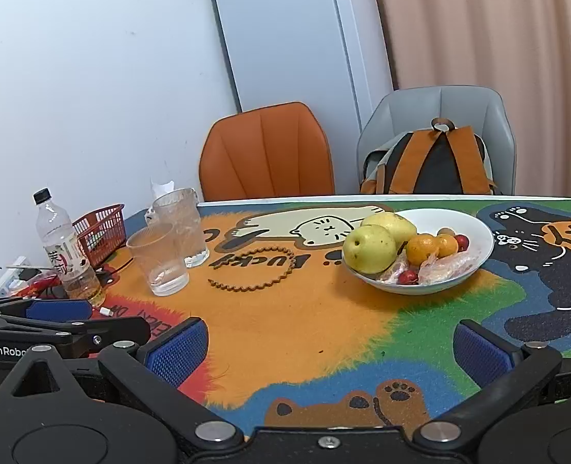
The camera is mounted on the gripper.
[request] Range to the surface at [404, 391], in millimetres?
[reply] About 331 millimetres.
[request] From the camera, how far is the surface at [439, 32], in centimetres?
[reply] About 143.0 centimetres.
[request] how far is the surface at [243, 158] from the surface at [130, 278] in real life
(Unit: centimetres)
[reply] About 80.3 centimetres.
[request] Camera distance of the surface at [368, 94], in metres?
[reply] About 1.276 metres.
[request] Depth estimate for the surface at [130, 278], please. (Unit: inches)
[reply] About 27.6 inches.
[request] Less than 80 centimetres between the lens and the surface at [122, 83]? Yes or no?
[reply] No.
